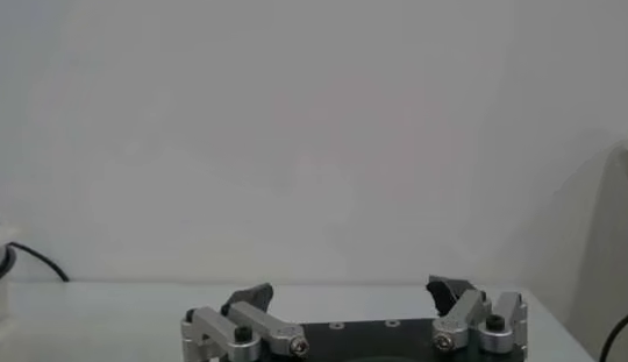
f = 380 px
### Find the depth of the spot at (621,45).
475 millimeters

### Work out how far the spot at (71,295) is from the camera's viewpoint.
590 millimeters

### Depth-wise, the spot at (556,163) or the spot at (49,208): which comes first?
the spot at (556,163)

